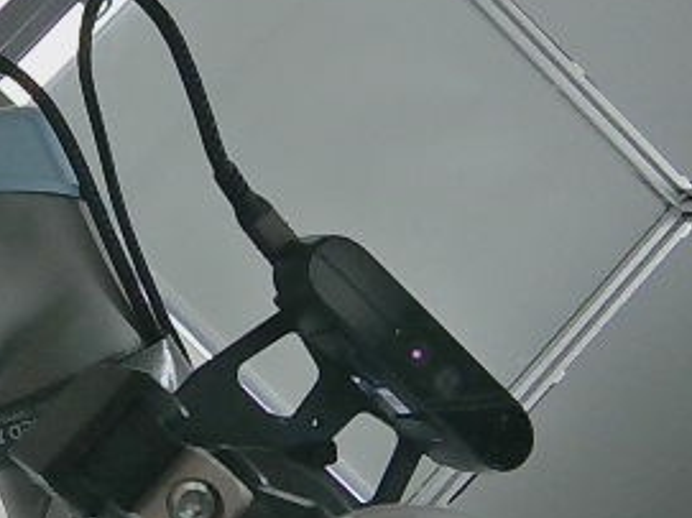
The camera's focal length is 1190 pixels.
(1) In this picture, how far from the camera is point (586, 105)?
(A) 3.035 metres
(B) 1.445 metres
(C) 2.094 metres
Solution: B
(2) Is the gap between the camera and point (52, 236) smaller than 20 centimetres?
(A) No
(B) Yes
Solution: A
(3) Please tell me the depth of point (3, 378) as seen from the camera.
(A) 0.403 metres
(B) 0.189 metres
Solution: A
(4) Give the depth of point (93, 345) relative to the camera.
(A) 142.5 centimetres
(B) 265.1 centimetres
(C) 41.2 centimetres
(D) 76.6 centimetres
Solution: C
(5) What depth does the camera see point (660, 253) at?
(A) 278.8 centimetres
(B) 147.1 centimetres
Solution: B
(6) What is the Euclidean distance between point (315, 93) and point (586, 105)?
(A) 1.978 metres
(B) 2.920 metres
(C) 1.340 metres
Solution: C
